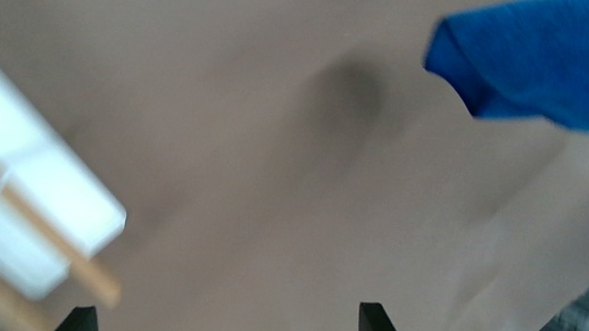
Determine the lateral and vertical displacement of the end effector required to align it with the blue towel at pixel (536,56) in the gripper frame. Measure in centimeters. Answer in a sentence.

The gripper should go 22.7 cm to the right and 11.6 cm up.

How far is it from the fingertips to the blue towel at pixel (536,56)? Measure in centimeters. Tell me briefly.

31.8 cm, roughly.

